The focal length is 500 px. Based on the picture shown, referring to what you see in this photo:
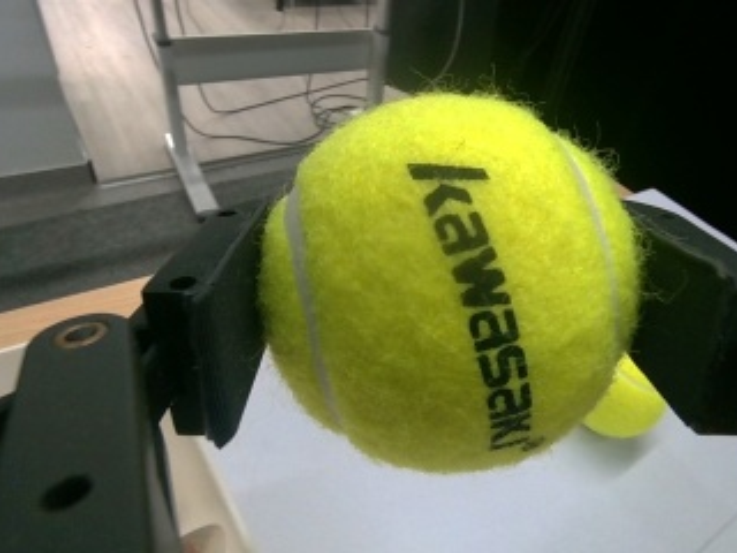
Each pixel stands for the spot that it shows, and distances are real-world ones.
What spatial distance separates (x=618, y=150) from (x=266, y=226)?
1.517 metres

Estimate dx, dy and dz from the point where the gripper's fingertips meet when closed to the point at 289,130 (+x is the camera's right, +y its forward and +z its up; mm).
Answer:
(-340, 2007, 605)

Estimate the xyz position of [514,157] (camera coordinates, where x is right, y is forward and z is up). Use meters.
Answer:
(0.023, 0.078, 0.019)

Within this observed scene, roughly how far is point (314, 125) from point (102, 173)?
33.25 inches

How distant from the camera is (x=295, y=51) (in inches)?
70.62

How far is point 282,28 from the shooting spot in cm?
297.8

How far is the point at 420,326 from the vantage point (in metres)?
0.076

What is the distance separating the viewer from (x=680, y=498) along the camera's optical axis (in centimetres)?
31.7

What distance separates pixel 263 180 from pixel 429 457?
1.801 m

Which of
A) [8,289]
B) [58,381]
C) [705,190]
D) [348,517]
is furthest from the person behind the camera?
[8,289]

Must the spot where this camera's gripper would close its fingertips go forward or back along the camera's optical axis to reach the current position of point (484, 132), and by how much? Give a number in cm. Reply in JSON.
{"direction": "back", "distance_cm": 2.6}

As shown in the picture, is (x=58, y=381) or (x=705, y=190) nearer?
(x=58, y=381)

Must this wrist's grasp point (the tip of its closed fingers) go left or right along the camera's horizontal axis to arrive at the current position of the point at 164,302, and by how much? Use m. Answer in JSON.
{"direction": "left", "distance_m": 0.044}

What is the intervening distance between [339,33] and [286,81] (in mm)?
705

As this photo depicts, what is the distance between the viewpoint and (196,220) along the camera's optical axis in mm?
1616

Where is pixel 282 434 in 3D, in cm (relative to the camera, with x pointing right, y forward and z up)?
(-5.5, 32.5, -10.1)

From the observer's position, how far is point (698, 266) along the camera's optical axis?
0.079m

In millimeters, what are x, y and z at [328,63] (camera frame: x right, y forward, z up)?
(-148, 1888, 799)

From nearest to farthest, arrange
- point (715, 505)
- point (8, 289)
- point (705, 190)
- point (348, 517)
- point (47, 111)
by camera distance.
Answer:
1. point (348, 517)
2. point (715, 505)
3. point (705, 190)
4. point (8, 289)
5. point (47, 111)

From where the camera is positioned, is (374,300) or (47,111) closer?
(374,300)

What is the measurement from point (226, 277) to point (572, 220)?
57 mm

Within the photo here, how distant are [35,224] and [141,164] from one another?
1.364 feet

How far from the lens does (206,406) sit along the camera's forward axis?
0.084 metres

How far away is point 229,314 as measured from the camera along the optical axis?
8.6 cm

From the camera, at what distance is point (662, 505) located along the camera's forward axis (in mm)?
313

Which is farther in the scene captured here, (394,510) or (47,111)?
(47,111)

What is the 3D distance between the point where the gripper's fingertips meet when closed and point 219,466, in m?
0.253
